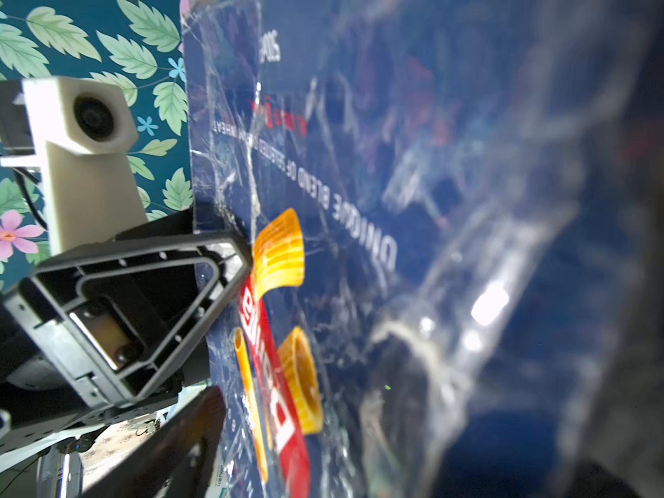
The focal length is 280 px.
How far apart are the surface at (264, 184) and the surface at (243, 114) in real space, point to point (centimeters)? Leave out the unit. 2.6
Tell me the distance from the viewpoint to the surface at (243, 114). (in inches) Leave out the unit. 4.2
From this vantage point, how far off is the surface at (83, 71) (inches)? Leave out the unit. 17.9
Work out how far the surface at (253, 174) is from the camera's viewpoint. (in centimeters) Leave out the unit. 10.9
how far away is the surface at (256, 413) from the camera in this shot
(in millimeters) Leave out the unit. 143
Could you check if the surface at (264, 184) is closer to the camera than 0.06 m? No.
